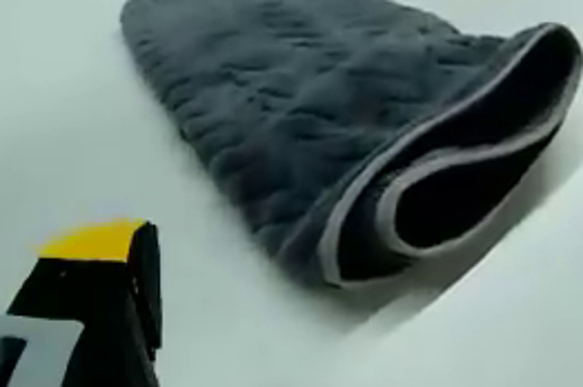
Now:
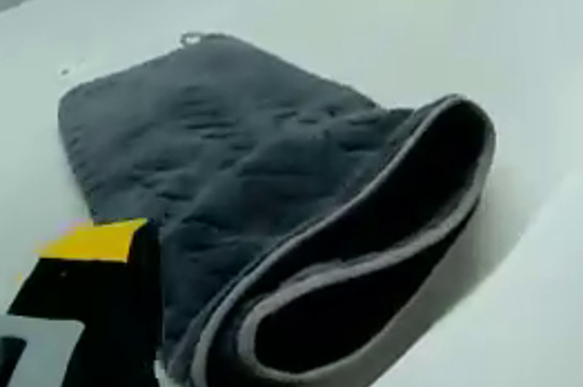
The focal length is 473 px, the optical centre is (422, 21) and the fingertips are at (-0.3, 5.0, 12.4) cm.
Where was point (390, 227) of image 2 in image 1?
[497, 127]
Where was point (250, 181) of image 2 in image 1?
[356, 81]
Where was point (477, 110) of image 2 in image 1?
[570, 37]
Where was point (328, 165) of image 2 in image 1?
[426, 76]
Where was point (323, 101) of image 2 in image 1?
[412, 23]
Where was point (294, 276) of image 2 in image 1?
[424, 157]
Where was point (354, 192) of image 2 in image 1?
[468, 94]
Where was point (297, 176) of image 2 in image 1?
[401, 81]
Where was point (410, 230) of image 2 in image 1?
[513, 131]
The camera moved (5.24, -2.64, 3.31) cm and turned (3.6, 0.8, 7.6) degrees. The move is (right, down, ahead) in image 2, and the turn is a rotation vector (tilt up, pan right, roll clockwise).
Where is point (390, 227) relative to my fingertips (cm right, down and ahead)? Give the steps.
In image 1: (497, 127)
Lens distortion: noticeable, but triangulation still works here
Corrected for the turn = (497, 127) rotated by (-3.6, -0.8, -7.6) degrees = (507, 148)
Parallax in x = 507 - 390 = 117 px
Pixels from centre = 507 - 422 = 85 px
Depth = (focal length * move right - pixels from centre * move ahead) / parallax = (473 * 5.24 - 85 * 3.31) / 117 = (2478.52 - 281.35) / 117 = 2197.17 / 117 = 18.8 cm
Right of the camera: about -1.4 cm
Down from the camera: about 8.8 cm
From the fingertips = (right, down, depth) - fingertips = (-1.4, 8.8, 18.8) - (-0.3, 5.0, 12.4) = (-1.1, 3.8, 6.4) cm
Would the fingertips close on that exact spot? no
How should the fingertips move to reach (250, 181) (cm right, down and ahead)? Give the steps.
In image 1: (356, 81)
Lens distortion: too large to triangulate
Depth by eye: about 21.3 cm
Right of the camera: about -8.5 cm
Down from the camera: about 7.9 cm
From the fingertips = (right, down, depth) - fingertips = (-8.5, 7.9, 21.3) - (-0.3, 5.0, 12.4) = (-8.2, 2.9, 8.9) cm
Would the fingertips close on that exact spot? no
